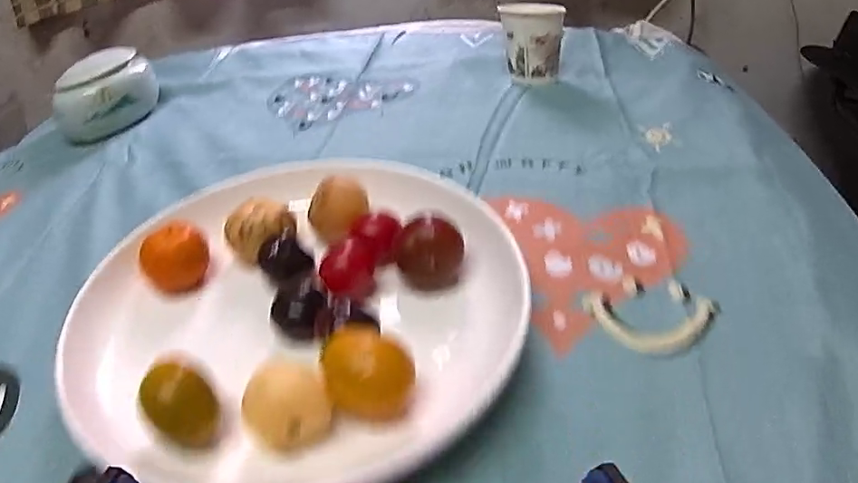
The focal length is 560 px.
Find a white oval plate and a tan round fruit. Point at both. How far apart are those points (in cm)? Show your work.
White oval plate: at (464, 336), depth ≈ 28.1 cm
Tan round fruit: at (283, 406), depth ≈ 23.0 cm
Gap across the image ≈ 8.9 cm
Depth gap = 28.1 - 23.0 = 5.1 cm
Distance = √(gap across the image² + depth gap²) = √(8.9² + 5.1²) = 10.3 cm
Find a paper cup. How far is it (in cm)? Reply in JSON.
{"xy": [530, 25], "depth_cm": 48.8}
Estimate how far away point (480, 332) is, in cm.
27.7
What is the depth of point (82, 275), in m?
0.382
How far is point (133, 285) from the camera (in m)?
0.336
